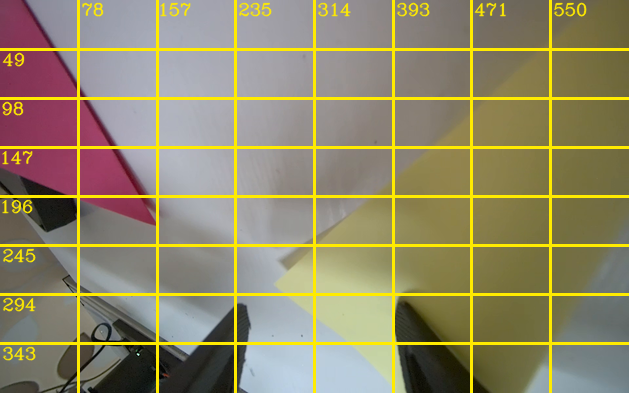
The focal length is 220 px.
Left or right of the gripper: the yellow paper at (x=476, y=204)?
That's right.
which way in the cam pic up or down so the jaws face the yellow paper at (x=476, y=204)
Needs to go up.
